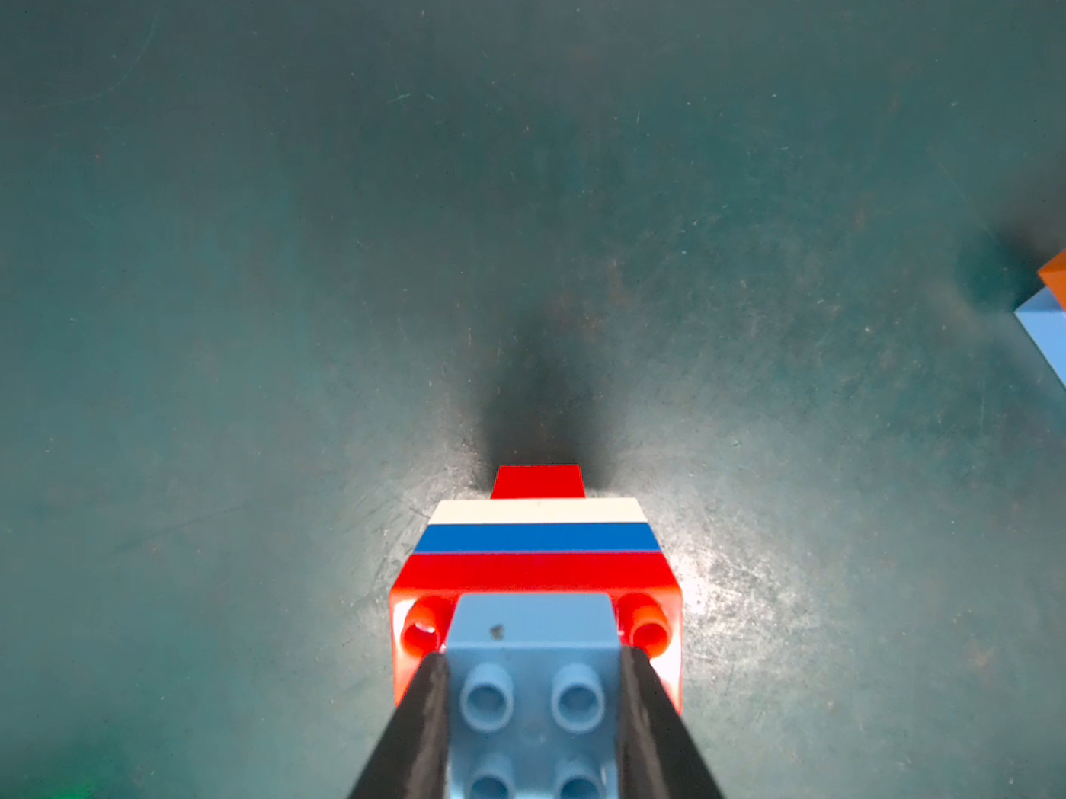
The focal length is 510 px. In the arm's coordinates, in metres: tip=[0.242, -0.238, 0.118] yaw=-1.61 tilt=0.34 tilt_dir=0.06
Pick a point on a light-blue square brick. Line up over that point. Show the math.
Light-blue square brick: at (532, 711)
Where the gripper would land: (530, 693)
Offset right in the picture ~ 0.001 m
Offset up in the picture ~ 0.003 m
Picture right, in the arm's axes = (cos(yaw), sin(yaw)) = (cos(-1.61), sin(-1.61)) = (-0.039, -0.999)
Picture up, in the arm's axes = (-sin(yaw), cos(yaw)) = (0.999, -0.039)
Move = offset right * picture right + offset up * picture up = 0.001 * (-0.039, -0.999) + 0.003 * (0.999, -0.039) = (0.003, -0.001) m
New position = tip + move = (0.242, -0.238) + (0.003, -0.001) = (0.245, -0.239) m
Length of the move = sqrt(0.003**2 + (-0.001)**2) = 0.003 m
Lined up already (within 0.02 m)? 0.003 < 0.02, so yes
